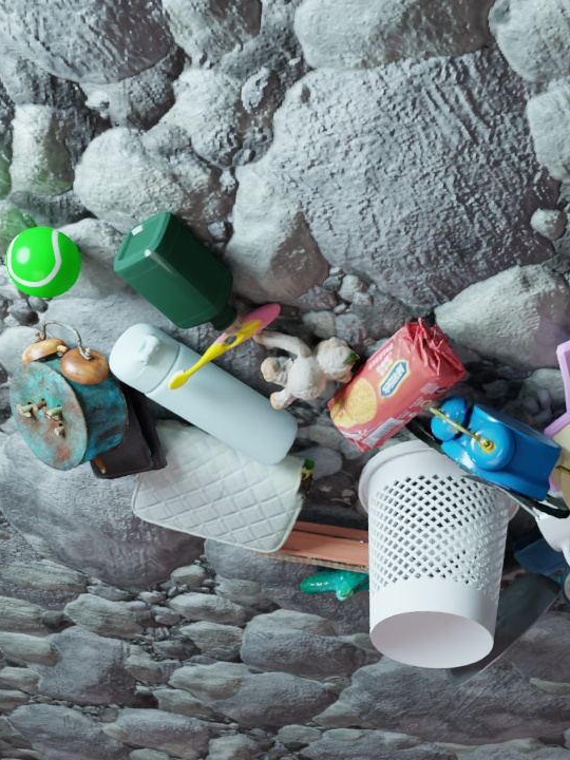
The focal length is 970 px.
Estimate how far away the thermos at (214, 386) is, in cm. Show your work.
Opposite edges: (116, 340), (290, 449)
True span parallel to the image plane ~ 21.6 cm
Span in the image = sqrt((290 - 116)**2 + (449 - 340)**2) = 205 px
Depth = focal length * true span / span in the image = 970 * 21.6 / 205 = 102.2 cm
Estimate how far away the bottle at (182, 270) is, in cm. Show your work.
Opposite edges: (130, 229), (232, 322)
True span parallel to the image plane ~ 12.8 cm
Span in the image = sqrt((232 - 130)**2 + (322 - 229)**2) = 138 px
Depth = focal length * true span / span in the image = 970 * 12.8 / 138 = 90.0 cm
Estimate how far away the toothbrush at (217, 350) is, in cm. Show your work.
Opposite edges: (169, 388), (278, 304)
True span parallel to the image plane ~ 13.6 cm
Span in the image = sqrt((278 - 169)**2 + (388 - 304)**2) = 138 px
Depth = focal length * true span / span in the image = 970 * 13.6 / 138 = 95.6 cm
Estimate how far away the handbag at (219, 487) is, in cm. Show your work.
Opposite edges: (137, 476), (295, 523)
True span parallel to the image plane ~ 19.3 cm
Span in the image = sqrt((295 - 137)**2 + (523 - 476)**2) = 165 px
Depth = focal length * true span / span in the image = 970 * 19.3 / 165 = 113.5 cm
